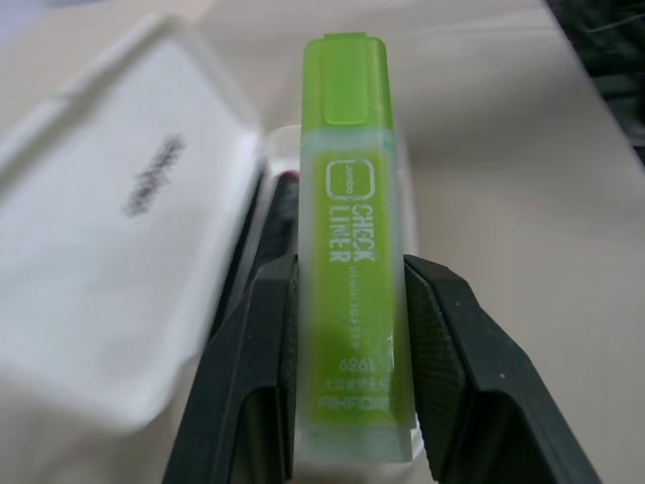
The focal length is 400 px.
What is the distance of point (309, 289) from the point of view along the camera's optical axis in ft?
0.278

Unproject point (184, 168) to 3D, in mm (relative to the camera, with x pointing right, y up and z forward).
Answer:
(-65, 36, 189)

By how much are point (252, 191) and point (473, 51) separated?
22.9cm

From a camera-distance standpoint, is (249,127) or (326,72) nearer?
(326,72)

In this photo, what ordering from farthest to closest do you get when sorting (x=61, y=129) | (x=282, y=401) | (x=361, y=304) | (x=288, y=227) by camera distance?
1. (x=288, y=227)
2. (x=61, y=129)
3. (x=361, y=304)
4. (x=282, y=401)

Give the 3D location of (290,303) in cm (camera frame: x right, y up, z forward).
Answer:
(-0.6, -1.1, 7.5)

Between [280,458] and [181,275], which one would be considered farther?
[181,275]

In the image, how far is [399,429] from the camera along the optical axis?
77mm

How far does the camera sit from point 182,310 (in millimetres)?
168

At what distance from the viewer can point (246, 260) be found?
0.655 ft

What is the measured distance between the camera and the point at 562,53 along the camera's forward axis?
0.302 metres

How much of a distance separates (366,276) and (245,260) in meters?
0.126

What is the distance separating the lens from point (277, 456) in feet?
0.211

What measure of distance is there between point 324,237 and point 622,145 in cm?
22.2

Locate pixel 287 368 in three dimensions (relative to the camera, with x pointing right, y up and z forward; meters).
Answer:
(-0.005, -0.019, 0.061)

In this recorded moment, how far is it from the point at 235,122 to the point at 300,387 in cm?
19.7

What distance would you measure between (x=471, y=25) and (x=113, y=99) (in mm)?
330

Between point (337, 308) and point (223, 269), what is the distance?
0.396 ft

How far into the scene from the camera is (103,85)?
155 mm

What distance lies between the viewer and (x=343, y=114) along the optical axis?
0.321ft

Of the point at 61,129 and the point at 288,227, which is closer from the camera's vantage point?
the point at 61,129

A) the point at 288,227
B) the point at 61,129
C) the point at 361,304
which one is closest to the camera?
the point at 361,304

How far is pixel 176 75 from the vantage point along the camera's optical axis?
0.657 ft
